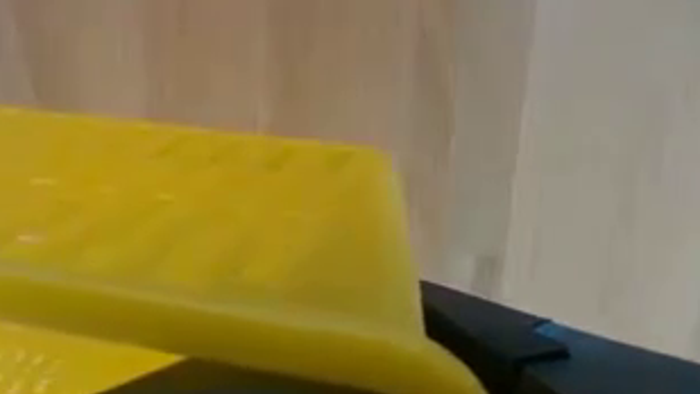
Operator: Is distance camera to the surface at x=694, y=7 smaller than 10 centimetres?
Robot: no
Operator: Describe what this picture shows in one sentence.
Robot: A blurry close-up shows a yellow object with a raised edge next to some black parts, above a pale wood-look surface.
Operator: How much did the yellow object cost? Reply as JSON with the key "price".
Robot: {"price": "can't tell from the photo"}
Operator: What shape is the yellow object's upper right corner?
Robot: Slightly rounded
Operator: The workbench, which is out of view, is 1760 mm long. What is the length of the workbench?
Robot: 1760 mm
